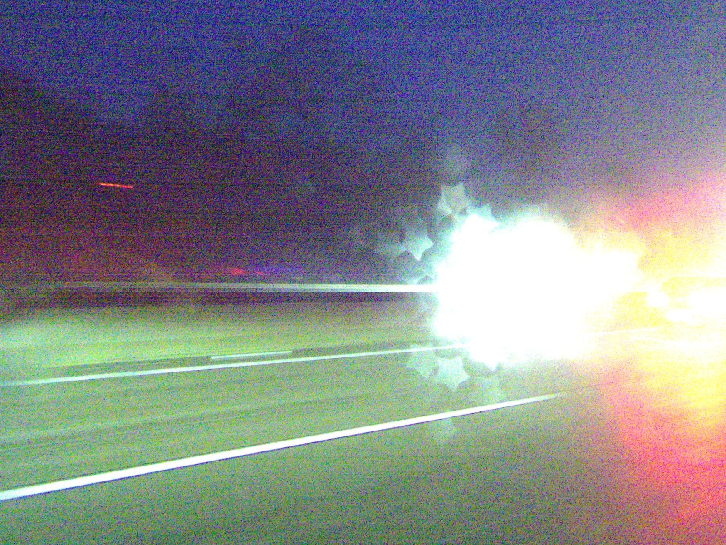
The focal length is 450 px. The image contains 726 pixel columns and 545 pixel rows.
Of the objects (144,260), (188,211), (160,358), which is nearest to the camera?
(160,358)

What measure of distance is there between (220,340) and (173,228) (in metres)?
32.4

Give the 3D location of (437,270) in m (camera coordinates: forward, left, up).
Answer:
(51.54, -8.65, 0.23)

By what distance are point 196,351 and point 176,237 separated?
31.5m

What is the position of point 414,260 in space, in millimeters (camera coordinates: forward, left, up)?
(51389, -6041, 1268)

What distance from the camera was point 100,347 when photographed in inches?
313

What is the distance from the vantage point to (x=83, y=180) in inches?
1385

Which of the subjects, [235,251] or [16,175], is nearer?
[16,175]

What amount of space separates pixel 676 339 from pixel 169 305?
11.0 metres

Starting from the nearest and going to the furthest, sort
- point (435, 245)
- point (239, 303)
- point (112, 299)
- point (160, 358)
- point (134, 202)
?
point (160, 358), point (239, 303), point (112, 299), point (134, 202), point (435, 245)

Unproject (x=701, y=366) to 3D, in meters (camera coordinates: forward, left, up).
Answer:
(7.44, -5.93, -1.58)

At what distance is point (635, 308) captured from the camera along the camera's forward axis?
34.6 ft

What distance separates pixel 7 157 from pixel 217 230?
1455 centimetres

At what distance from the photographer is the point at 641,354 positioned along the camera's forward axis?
8.62 m

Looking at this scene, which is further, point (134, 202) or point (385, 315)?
point (134, 202)

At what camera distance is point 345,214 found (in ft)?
145

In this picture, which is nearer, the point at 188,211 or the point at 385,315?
the point at 385,315

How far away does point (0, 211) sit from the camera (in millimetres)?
31236

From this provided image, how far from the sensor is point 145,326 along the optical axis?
330 inches

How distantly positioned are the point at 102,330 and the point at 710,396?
943 centimetres

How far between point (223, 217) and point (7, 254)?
16995 millimetres

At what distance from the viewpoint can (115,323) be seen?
26.8ft

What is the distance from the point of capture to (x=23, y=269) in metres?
27.0
